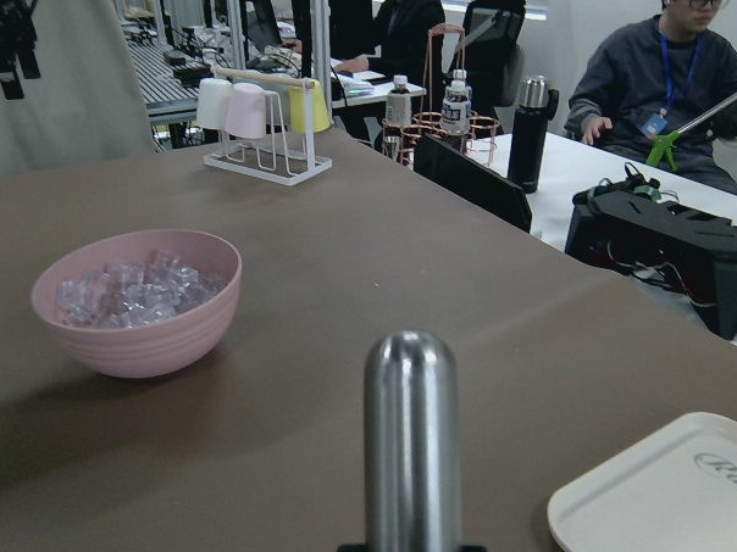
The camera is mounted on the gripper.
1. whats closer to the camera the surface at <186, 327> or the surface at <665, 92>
The surface at <186, 327>.
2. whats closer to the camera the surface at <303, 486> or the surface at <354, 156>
The surface at <303, 486>.
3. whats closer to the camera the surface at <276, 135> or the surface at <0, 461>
The surface at <0, 461>.
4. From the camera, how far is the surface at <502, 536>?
0.417m from the camera.
